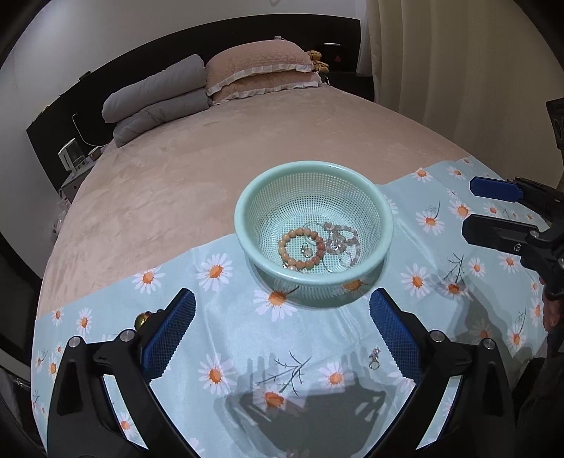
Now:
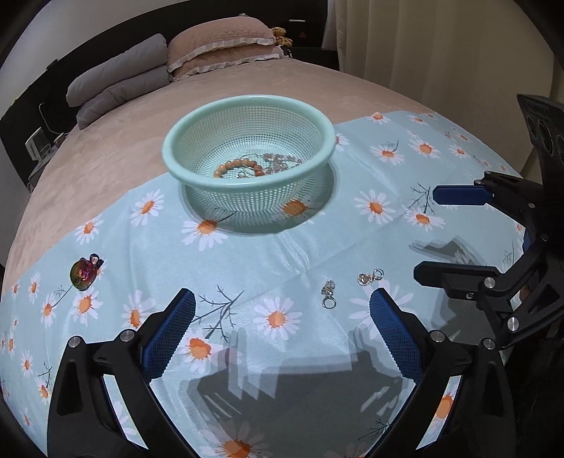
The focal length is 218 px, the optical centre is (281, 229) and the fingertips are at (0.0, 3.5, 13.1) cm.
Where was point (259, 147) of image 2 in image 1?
[317, 212]
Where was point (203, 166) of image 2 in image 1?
[266, 232]
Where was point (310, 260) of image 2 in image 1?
[363, 332]
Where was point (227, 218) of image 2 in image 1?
[295, 291]
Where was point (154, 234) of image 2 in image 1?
[227, 301]
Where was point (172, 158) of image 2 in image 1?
[244, 233]
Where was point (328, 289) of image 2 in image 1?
[374, 354]
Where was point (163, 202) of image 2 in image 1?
[232, 269]
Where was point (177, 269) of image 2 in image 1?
[253, 337]
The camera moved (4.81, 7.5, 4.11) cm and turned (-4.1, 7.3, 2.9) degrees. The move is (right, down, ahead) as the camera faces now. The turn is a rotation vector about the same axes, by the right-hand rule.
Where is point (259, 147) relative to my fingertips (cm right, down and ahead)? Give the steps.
Same point in image 1: (317, 212)
Lens distortion: too large to triangulate
Depth by eye ≈ 33.1 cm
Right of the camera ≈ -3.6 cm
Down from the camera ≈ -13.2 cm
Offset = (right, down, depth) - fingertips = (-3.6, -13.2, 33.1) - (0.0, 3.5, 13.1) = (-3.6, -16.7, 20.0) cm
Between the fingers? no
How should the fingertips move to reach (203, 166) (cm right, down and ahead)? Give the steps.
Same point in image 1: (266, 232)
Lens distortion: too large to triangulate
Depth by eye ≈ 30.1 cm
Right of the camera ≈ -11.6 cm
Down from the camera ≈ -9.5 cm
Offset = (right, down, depth) - fingertips = (-11.6, -9.5, 30.1) - (0.0, 3.5, 13.1) = (-11.6, -13.0, 17.0) cm
Between the fingers? no
